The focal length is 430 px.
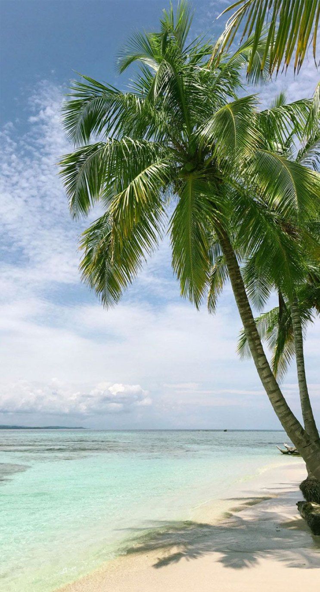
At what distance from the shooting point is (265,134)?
24.7 ft

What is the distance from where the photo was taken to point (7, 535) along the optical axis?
7633 mm

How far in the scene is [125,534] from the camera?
24.0 feet

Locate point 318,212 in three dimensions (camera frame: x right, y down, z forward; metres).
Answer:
(2.85, -1.49, 7.76)

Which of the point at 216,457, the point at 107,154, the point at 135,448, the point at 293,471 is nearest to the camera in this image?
the point at 107,154

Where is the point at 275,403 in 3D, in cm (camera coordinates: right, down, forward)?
(188, 175, 701)

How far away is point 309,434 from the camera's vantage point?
8258mm

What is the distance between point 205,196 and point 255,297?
6.65 m

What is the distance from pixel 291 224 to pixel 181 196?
9.14ft

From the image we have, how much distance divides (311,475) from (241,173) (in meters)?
5.24

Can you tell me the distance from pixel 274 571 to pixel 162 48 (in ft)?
26.1

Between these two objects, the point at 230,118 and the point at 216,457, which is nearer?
the point at 230,118

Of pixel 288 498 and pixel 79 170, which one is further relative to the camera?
pixel 288 498

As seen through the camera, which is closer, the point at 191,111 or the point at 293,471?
the point at 191,111

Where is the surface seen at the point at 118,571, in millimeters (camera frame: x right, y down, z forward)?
(-507, 3334, 5246)

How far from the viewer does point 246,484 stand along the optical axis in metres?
12.9

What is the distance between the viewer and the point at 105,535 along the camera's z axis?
7.35 m

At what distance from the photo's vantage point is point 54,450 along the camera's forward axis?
30641 mm

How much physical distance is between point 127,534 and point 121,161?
20.7ft

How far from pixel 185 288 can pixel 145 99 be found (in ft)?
11.4

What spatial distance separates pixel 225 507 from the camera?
9.06m

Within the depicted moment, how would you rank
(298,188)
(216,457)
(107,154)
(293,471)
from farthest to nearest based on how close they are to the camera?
(216,457) > (293,471) > (107,154) > (298,188)

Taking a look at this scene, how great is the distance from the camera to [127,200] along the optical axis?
21.0ft
